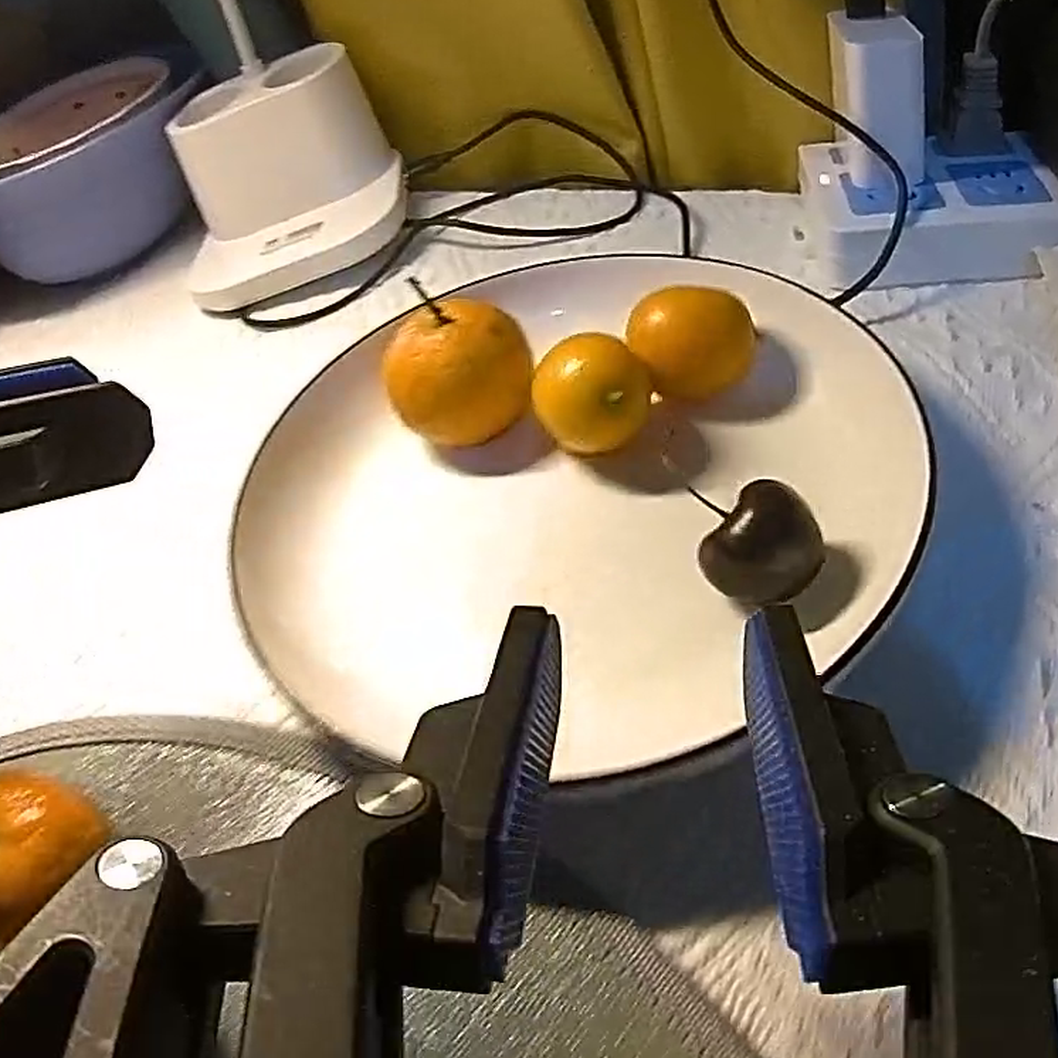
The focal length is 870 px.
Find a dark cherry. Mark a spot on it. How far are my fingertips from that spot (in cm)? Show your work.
Where the fingertips would meet: pixel (658, 641), depth ~ 12.9 cm
Dark cherry: pixel (760, 542), depth ~ 19.0 cm
Ahead = object depth - fingertip depth = 19.0 - 12.9 = 6.1 cm
Right of the fingertips ~ 2.3 cm
Down from the fingertips ~ -0.5 cm
Straight-line distance = sqrt(ahead**2 + right**2 + down**2) = sqrt(6.1**2 + 2.3**2 + (-0.5)**2) = 6.5 cm
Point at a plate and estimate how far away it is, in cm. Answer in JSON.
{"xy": [321, 610], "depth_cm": 20.5}
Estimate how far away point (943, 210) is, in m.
0.286
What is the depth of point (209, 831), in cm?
16.6
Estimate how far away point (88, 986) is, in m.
0.048
